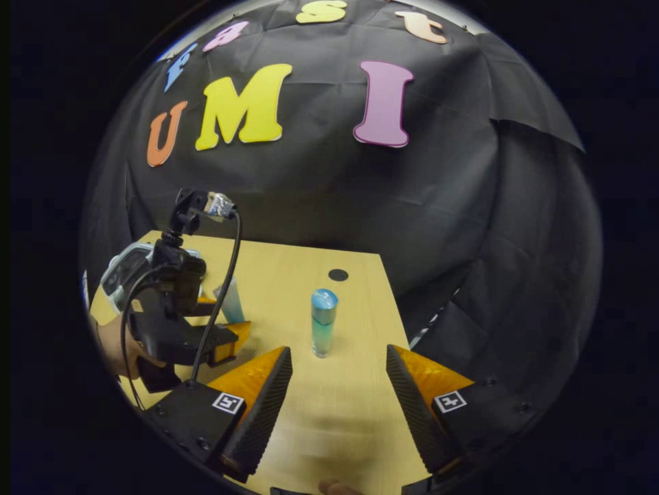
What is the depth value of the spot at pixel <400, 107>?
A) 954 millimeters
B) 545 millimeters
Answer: B)
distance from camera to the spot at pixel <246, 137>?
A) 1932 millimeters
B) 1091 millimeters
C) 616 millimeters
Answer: C)
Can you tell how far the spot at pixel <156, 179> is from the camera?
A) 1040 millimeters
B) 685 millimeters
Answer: B)
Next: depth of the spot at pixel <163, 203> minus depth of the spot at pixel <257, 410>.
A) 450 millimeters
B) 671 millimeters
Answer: B)
